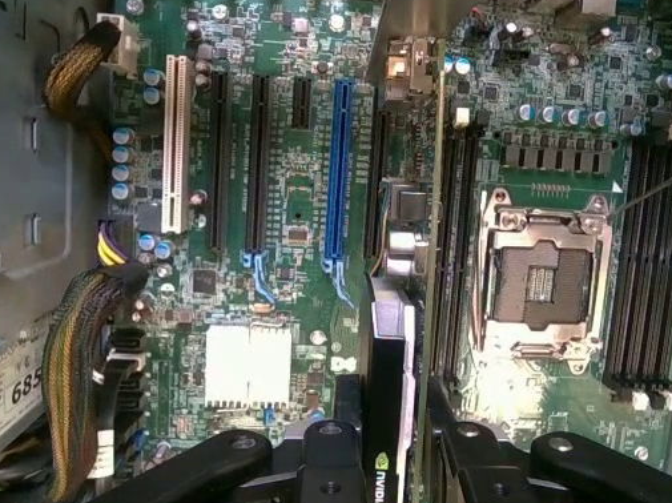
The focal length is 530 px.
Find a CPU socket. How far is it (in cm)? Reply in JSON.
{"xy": [543, 258], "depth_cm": 28.6}
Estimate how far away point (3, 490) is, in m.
0.219
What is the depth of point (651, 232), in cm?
29.0
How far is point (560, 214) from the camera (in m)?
0.284
